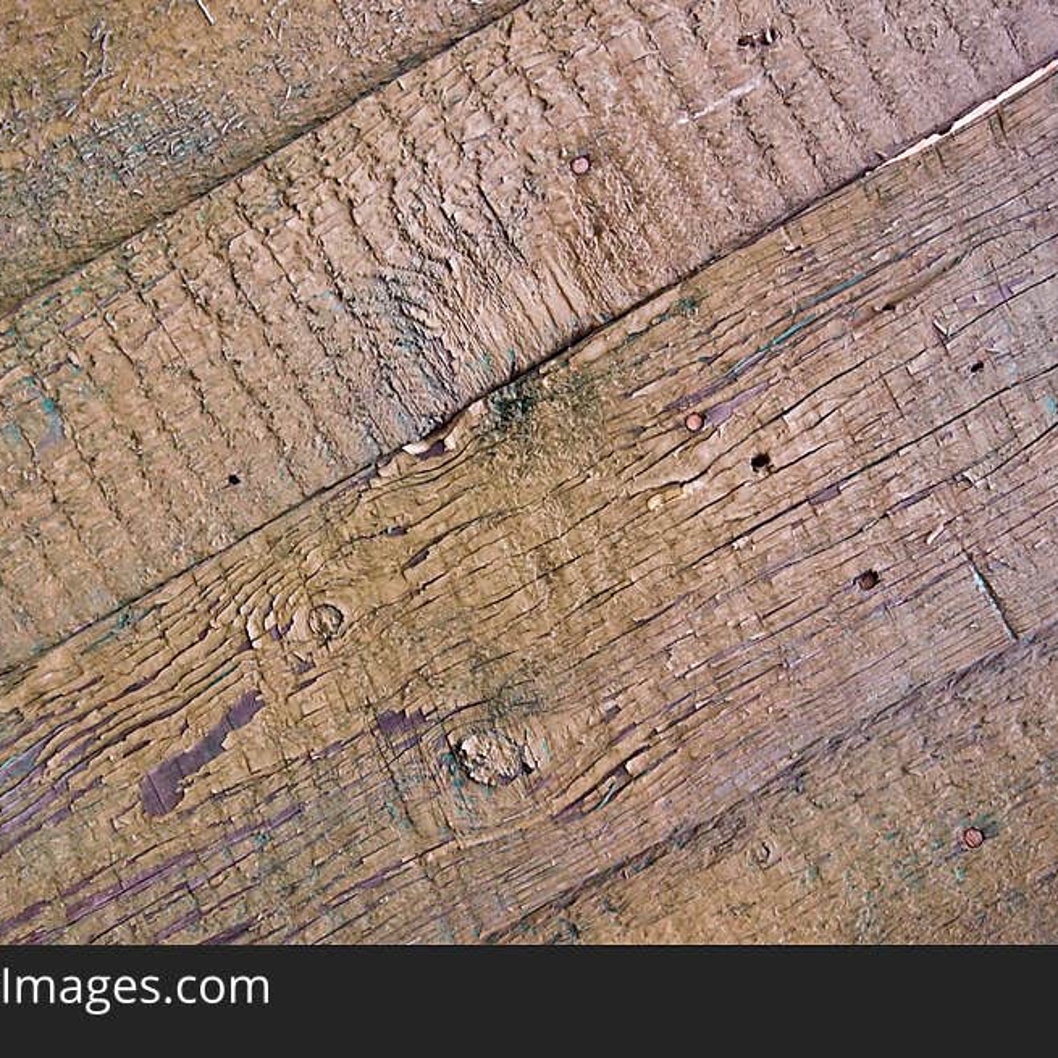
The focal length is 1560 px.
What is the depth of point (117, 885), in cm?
55.6
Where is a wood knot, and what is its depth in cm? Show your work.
Position in the image: (495, 758)
Endpoints: (457, 753), (540, 764)
Size in the image = sqrt((540 - 457)**2 + (764 - 753)**2) = 84 px
True size ~ 3.0 cm
Distance = focal length * true size / size in the image = 1560 * 3.0 / 84 = 55.7 cm
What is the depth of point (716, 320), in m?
0.555
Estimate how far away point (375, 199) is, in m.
0.545
